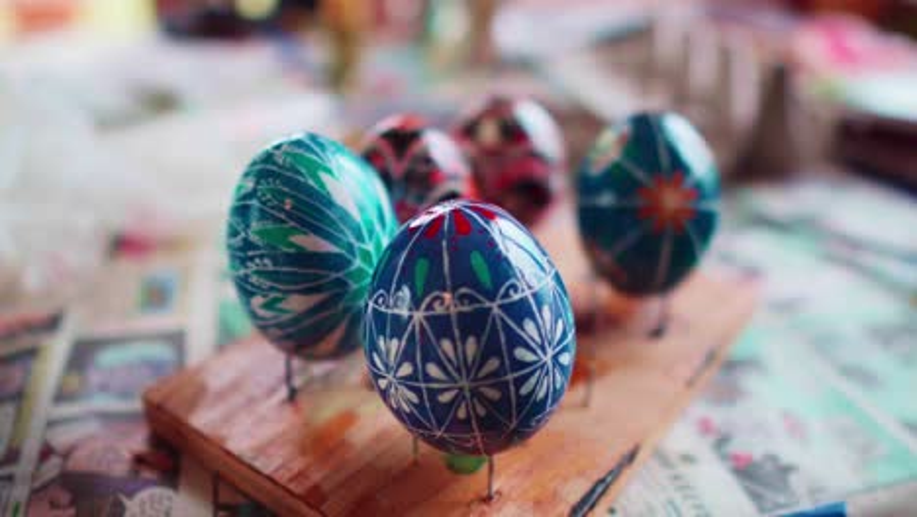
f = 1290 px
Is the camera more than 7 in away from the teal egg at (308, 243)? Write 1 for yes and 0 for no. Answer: 1
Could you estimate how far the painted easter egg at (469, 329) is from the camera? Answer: 29.9 cm
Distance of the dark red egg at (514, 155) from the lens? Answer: 40.0 cm
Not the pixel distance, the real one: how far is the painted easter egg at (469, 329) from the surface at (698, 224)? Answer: 10.8 cm
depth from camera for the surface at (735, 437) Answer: 37.8 cm
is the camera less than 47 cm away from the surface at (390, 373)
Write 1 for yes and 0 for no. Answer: 1
